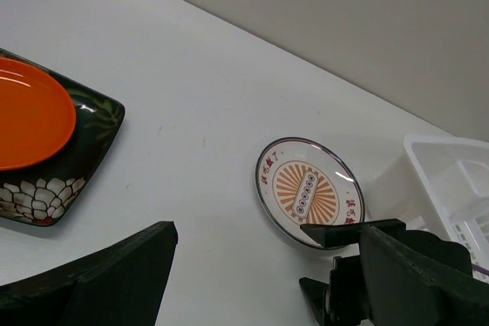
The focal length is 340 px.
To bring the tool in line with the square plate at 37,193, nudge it left.
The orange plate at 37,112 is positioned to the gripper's left.
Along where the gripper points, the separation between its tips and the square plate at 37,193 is 0.144 metres.
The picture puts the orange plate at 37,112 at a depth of 0.391 metres.
